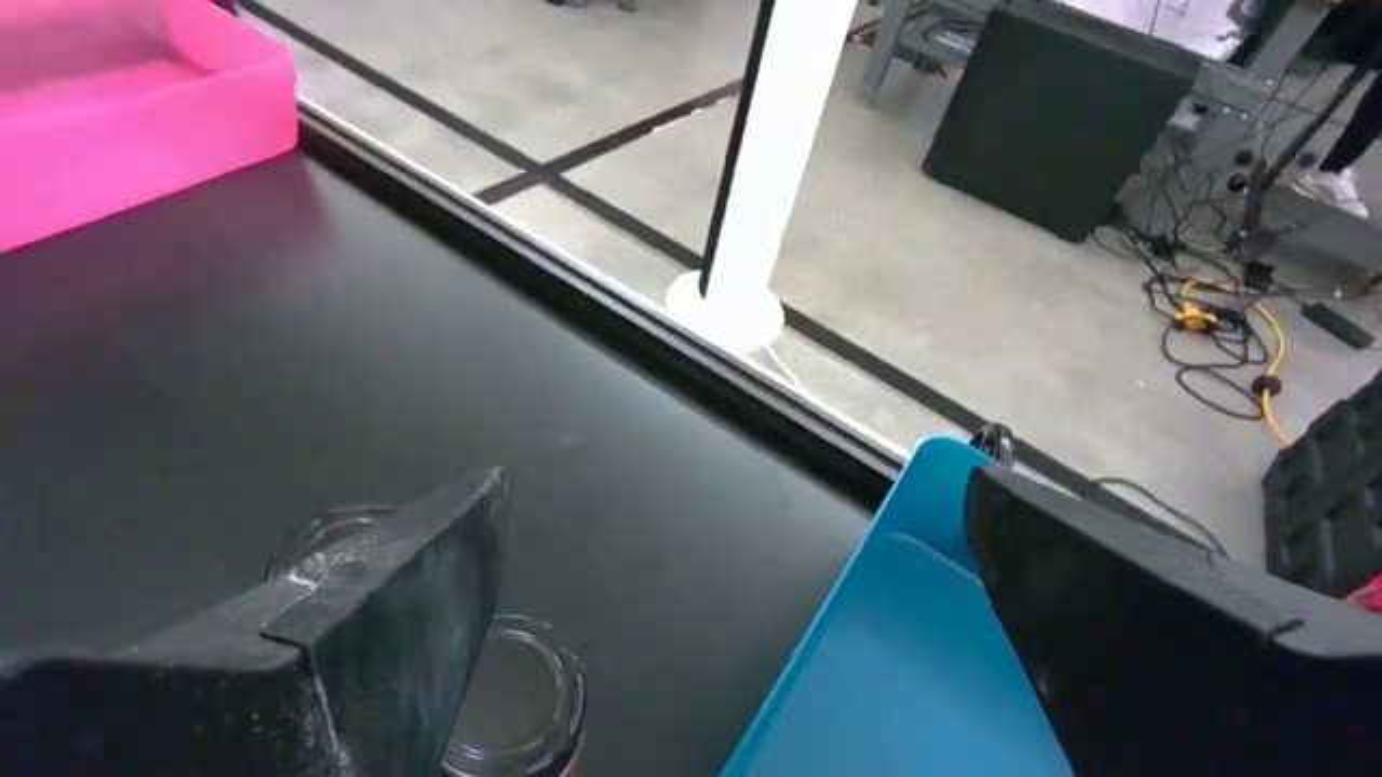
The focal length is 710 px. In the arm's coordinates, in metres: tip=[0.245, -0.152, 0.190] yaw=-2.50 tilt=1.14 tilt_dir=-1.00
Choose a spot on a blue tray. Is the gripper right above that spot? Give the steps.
Blue tray: pixel (899, 700)
Where the gripper would land: below the picture
Offset right in the picture ≈ 0.111 m
Offset up in the picture ≈ 0.050 m
Picture right, in the arm's axes = (cos(yaw), sin(yaw)) = (cos(-2.50), sin(-2.50)) = (-0.801, -0.598)
Picture up, in the arm's axes = (-sin(yaw), cos(yaw)) = (0.598, -0.801)
Move = offset right * picture right + offset up * picture up = 0.111 * (-0.801, -0.598) + 0.050 * (0.598, -0.801) = (-0.059, -0.106) m
New position = tip + move = (0.245, -0.152) + (-0.059, -0.106) = (0.186, -0.258) m
Distance to move = sqrt((-0.059)^2 + (-0.106)^2) = 0.121 m
Lined up (within 0.02 m)? 0.121 >= 0.02, so no
